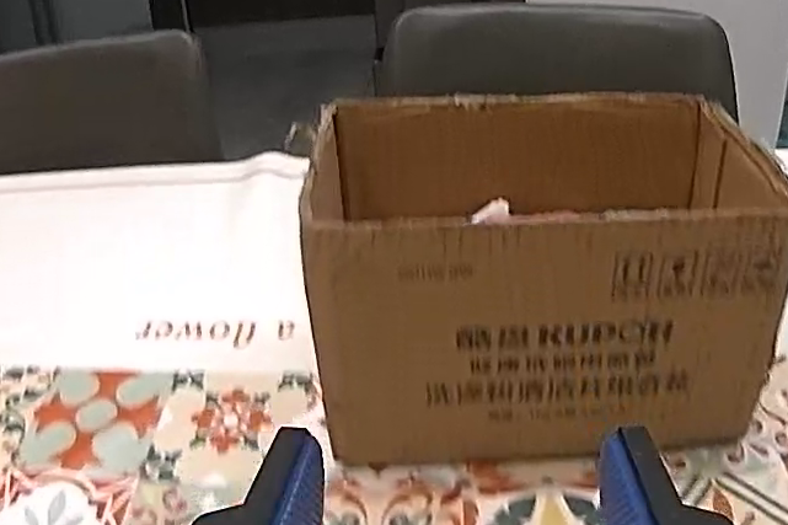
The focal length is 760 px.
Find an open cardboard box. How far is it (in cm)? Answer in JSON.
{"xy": [551, 280], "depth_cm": 33.0}
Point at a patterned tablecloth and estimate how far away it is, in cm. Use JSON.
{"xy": [78, 502], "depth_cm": 37.1}
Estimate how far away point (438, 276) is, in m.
0.326
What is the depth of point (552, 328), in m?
0.345
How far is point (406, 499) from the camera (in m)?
0.382
